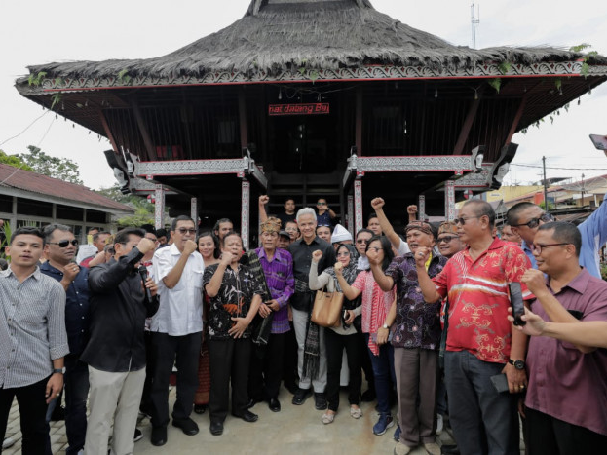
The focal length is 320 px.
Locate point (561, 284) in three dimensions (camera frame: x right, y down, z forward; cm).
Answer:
(151, 34, 189)

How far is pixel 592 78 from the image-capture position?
6491 mm

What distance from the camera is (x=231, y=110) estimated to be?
8.29 meters

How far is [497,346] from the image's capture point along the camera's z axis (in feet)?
7.07

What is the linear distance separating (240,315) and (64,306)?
148cm

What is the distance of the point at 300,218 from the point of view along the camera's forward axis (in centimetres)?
395

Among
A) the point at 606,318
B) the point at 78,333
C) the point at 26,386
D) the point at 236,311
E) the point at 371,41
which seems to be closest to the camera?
the point at 606,318

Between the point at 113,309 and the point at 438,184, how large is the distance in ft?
26.9

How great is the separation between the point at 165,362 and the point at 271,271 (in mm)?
1384

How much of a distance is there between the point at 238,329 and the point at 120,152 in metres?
7.43

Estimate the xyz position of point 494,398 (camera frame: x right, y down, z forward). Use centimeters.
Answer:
(128, 114, 216)

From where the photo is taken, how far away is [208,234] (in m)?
3.48

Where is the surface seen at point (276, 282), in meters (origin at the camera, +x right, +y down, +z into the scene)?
(-0.31, 0.62, 3.62)

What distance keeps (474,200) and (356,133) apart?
5630 mm

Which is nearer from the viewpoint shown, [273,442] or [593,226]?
[593,226]

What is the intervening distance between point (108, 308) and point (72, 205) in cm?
1407

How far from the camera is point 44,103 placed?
7378mm

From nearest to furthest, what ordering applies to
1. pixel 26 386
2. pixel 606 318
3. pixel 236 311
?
1. pixel 606 318
2. pixel 26 386
3. pixel 236 311

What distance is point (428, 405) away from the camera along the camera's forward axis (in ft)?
9.02

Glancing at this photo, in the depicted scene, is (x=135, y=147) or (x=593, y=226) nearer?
(x=593, y=226)

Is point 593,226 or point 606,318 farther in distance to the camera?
point 593,226

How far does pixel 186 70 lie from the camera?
627cm

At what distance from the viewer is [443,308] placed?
2.68 meters
